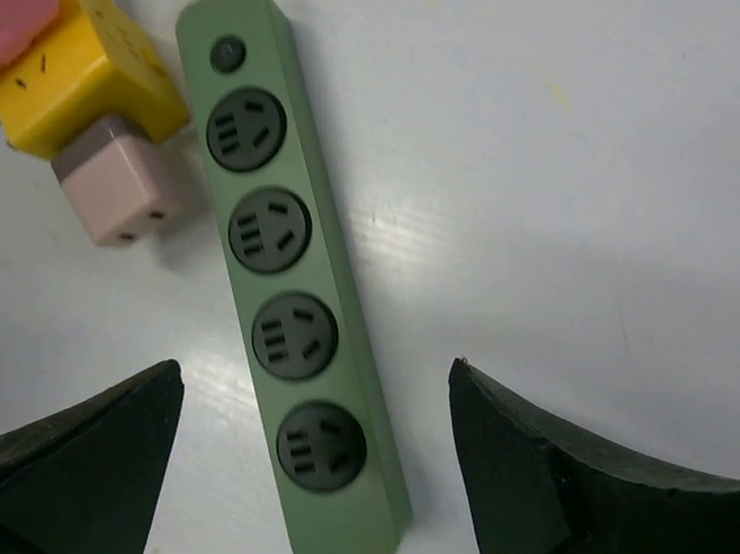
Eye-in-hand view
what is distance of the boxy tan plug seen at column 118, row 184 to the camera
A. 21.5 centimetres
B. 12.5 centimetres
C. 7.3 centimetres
A.
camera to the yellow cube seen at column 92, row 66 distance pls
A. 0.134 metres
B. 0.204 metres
B.
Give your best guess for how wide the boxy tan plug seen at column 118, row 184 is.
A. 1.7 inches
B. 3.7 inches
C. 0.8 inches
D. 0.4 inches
A.
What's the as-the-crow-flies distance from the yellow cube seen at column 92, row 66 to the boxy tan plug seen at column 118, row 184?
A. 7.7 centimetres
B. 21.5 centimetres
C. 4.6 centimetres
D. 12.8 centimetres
C.
